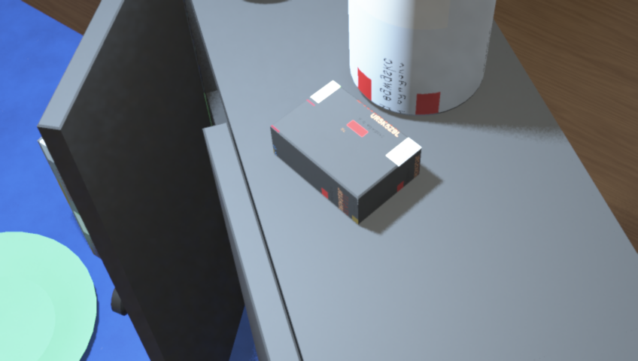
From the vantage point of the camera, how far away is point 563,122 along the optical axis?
6.882 feet

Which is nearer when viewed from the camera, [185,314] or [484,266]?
[484,266]

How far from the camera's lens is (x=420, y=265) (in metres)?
0.405

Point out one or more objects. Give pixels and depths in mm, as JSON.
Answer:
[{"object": "box", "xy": [346, 151], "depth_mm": 417}]

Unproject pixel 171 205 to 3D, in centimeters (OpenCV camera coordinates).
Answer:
(-11.5, 2.0, 66.9)

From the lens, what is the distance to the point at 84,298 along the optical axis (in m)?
0.971

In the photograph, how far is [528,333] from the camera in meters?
0.382

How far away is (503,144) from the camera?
17.52 inches

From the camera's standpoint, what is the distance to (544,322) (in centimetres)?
38.4

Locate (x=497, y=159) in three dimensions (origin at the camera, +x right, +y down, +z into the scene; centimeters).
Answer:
(9.2, -1.1, 43.9)

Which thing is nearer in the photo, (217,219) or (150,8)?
(150,8)

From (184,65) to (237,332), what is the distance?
0.400 meters

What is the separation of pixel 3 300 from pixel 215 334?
292 millimetres

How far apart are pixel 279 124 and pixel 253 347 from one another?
561 mm

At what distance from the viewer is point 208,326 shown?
0.827 m

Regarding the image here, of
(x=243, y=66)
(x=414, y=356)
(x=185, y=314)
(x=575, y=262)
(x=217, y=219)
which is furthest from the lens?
(x=217, y=219)

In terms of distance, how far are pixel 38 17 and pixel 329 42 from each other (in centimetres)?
90.4

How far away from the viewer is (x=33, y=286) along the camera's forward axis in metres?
0.999
